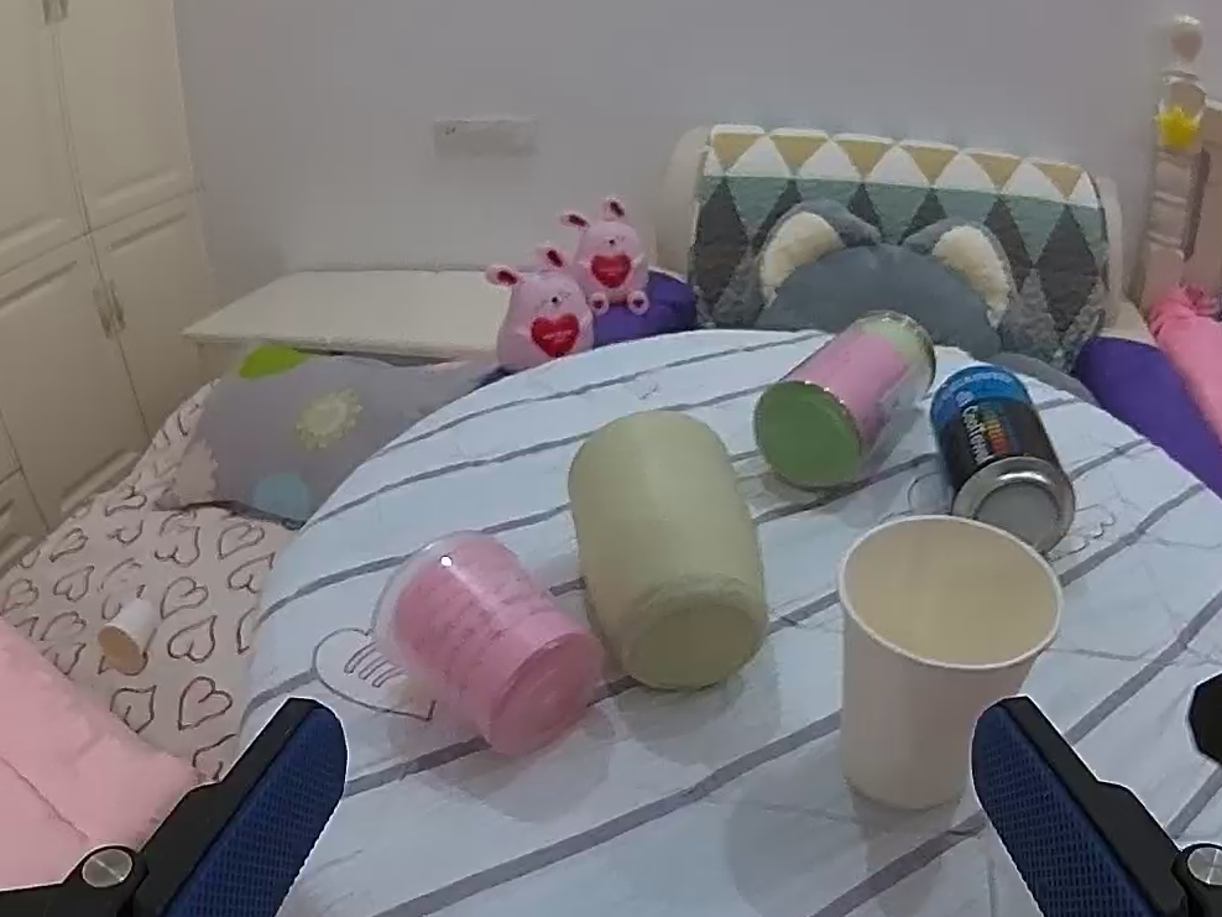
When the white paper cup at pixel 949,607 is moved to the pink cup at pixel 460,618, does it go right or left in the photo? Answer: Left
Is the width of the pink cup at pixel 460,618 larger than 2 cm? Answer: Yep
